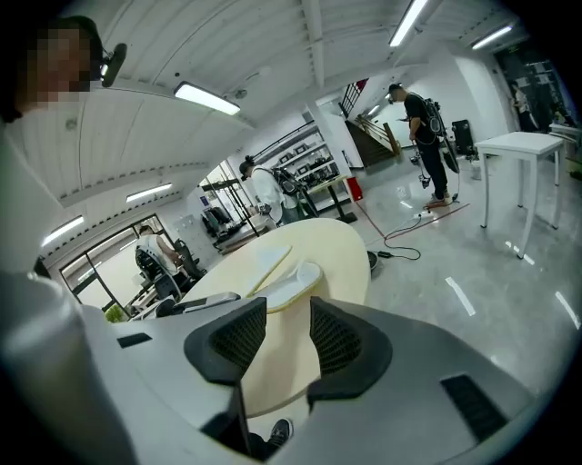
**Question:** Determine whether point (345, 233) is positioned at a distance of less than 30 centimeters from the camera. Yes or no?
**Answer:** no

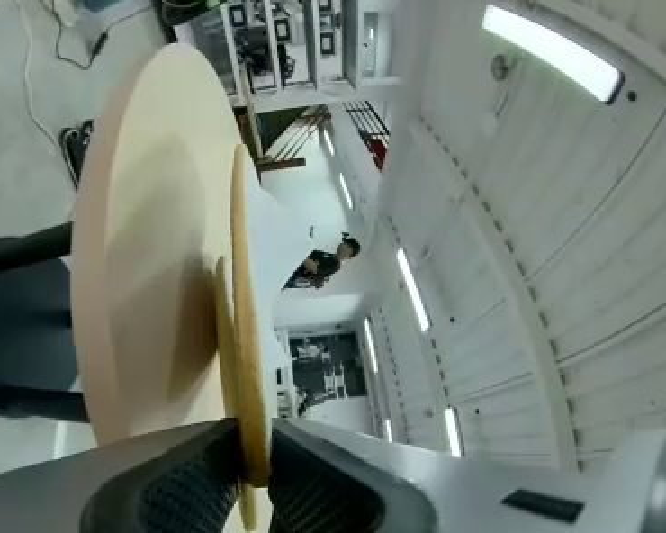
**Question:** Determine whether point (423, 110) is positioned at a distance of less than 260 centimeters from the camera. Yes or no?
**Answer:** no

